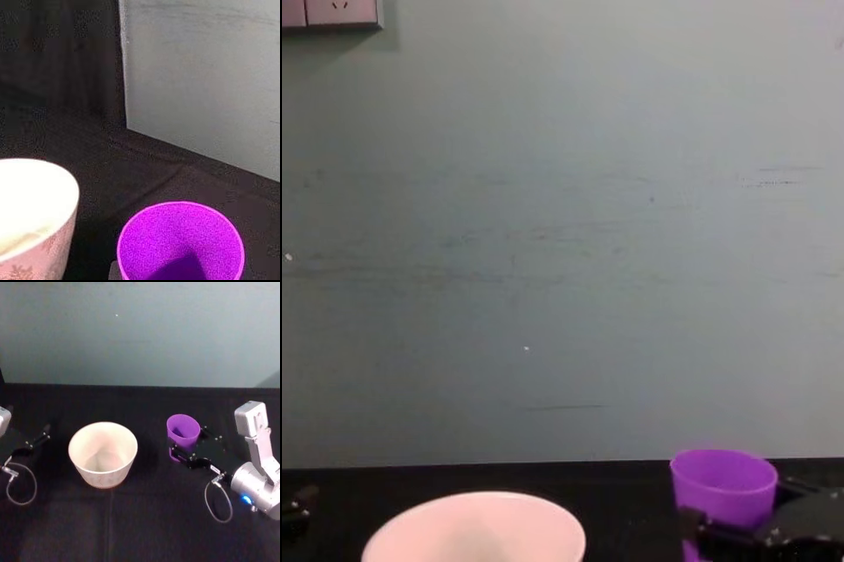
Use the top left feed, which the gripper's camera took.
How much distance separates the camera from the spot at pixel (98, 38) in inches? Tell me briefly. It's about 33.3 inches away.
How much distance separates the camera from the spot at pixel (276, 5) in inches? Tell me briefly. It's about 24.1 inches away.
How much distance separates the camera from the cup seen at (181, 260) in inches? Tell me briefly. It's about 6.4 inches away.
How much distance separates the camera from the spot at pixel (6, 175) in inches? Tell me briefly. It's about 12.0 inches away.
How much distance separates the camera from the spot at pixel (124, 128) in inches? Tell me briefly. It's about 21.6 inches away.
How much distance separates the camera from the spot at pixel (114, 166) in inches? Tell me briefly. It's about 17.5 inches away.
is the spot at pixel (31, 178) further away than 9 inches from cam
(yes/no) yes
